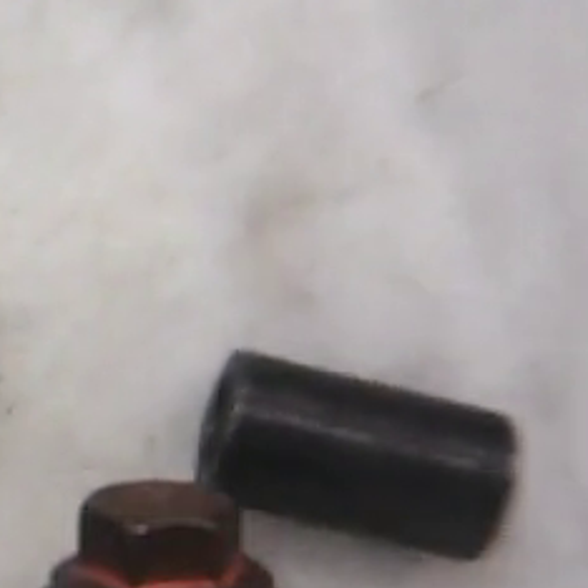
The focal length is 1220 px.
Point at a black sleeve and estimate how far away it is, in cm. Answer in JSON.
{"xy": [358, 453], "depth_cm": 13.5}
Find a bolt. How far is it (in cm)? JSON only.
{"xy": [164, 546], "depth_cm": 10.7}
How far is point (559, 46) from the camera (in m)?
0.150
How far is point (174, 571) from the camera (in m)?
0.108
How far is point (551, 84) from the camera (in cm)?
15.0
